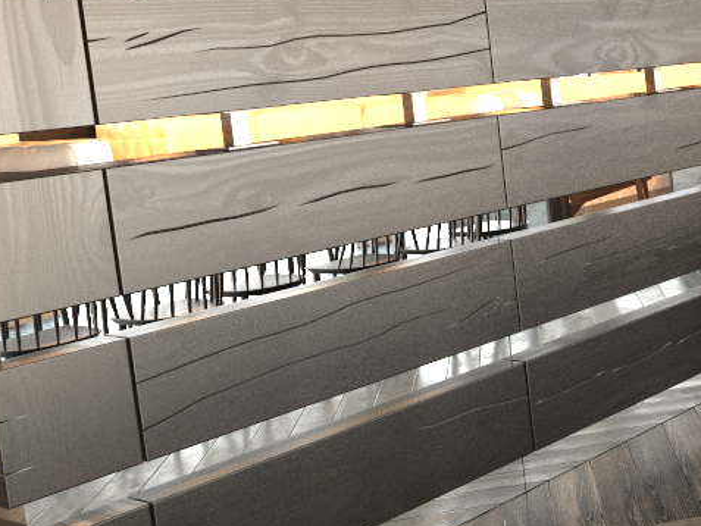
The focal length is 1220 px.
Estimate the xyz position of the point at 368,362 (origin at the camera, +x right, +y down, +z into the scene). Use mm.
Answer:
(56, 268, 3510)

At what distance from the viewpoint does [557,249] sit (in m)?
3.96

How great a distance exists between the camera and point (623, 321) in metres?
4.23

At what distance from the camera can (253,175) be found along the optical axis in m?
3.27

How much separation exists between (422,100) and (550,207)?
22.9 inches

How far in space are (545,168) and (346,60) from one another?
816 millimetres

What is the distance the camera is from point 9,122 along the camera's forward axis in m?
2.92

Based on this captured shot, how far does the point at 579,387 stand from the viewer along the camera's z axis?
159 inches

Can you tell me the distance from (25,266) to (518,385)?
152 cm

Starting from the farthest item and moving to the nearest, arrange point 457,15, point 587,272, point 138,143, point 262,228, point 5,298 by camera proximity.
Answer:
1. point 138,143
2. point 587,272
3. point 457,15
4. point 262,228
5. point 5,298

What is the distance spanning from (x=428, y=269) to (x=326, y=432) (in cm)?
52

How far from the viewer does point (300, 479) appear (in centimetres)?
339

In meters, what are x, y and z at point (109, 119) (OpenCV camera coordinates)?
(-0.51, -0.33, 3.04)

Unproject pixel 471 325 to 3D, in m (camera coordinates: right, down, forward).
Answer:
(0.35, 0.19, 3.74)

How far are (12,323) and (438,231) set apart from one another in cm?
119

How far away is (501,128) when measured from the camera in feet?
12.4

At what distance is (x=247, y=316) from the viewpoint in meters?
3.28

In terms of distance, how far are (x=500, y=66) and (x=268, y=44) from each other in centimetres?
80

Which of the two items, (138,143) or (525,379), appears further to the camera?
(138,143)

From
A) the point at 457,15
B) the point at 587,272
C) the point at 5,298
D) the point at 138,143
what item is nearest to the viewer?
the point at 5,298

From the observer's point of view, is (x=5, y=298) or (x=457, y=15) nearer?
(x=5, y=298)

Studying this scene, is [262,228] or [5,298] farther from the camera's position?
[262,228]

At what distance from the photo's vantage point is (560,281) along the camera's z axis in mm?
3973
